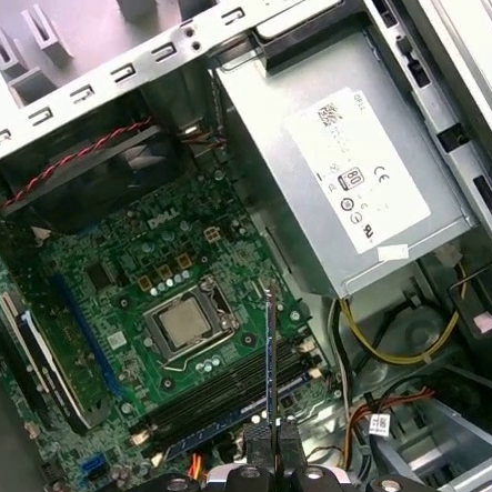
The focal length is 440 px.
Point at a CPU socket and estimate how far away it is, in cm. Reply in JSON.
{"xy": [194, 320], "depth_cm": 35.5}
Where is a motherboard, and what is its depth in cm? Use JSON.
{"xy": [120, 329], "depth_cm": 36.0}
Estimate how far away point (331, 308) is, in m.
0.354
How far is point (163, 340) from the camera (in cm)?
35.5
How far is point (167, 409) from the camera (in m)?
0.353
